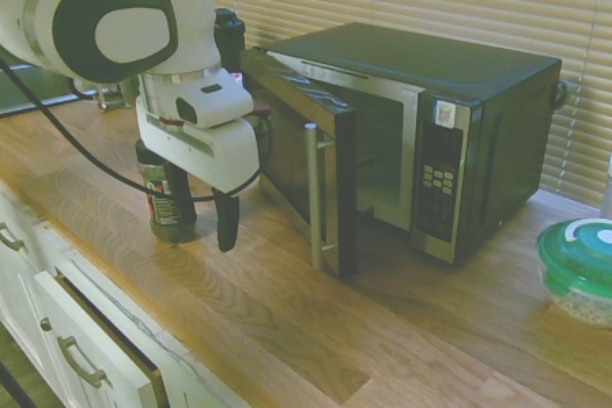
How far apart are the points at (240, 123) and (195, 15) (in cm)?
11.0
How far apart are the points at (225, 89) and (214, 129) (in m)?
0.047
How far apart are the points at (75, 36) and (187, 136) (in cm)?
17.2
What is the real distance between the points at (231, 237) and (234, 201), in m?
0.051
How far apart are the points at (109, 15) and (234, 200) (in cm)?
23.8
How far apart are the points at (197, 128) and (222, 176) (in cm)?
5.4
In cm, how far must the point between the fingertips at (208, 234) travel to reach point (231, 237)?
5.3
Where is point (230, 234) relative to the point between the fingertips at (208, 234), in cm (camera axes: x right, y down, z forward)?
3.7, -0.2, -4.2
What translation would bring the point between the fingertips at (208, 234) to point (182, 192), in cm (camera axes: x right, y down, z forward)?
-3.2, -5.3, -0.2
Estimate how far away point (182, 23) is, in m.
0.522
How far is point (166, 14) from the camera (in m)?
0.490
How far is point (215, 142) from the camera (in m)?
0.539
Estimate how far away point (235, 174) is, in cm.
55.9
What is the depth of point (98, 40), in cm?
45.0
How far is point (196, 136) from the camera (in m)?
0.581
